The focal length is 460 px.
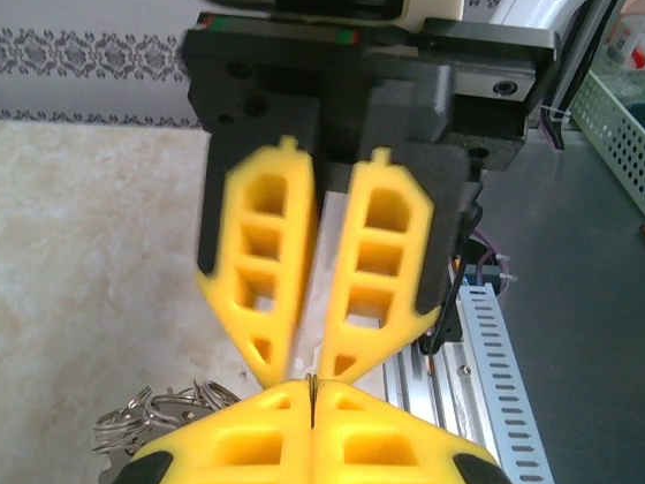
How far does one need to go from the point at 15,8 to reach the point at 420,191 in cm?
74.5

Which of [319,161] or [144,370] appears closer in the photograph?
[319,161]

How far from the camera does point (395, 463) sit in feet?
0.24

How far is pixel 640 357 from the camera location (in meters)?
0.45

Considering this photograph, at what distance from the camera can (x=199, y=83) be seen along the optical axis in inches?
4.84

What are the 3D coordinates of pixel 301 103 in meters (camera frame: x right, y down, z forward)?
(-0.005, -0.036, 0.116)

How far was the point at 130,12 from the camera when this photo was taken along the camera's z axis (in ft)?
2.02

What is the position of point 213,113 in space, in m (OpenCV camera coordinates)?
(-0.032, -0.038, 0.133)

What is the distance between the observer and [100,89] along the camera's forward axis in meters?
0.70

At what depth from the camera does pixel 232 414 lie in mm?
76

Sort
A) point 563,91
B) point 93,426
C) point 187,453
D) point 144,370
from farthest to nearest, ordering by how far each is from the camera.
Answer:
point 563,91 > point 144,370 > point 93,426 > point 187,453

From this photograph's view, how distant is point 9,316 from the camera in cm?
43.4

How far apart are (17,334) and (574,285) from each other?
0.58 m

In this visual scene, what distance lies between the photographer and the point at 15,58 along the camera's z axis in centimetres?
66.2

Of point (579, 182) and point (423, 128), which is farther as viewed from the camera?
point (579, 182)

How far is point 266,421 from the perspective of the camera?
0.243 feet

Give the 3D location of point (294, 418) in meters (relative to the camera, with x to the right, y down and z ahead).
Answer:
(-0.005, 0.029, 0.075)

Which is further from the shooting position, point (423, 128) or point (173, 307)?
point (173, 307)

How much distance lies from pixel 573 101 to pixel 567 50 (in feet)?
0.35

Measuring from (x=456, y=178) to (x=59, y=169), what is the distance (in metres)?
0.62

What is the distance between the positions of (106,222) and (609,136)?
684 millimetres

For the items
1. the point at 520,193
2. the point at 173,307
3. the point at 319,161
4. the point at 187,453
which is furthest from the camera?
the point at 520,193

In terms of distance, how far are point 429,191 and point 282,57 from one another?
0.164 feet
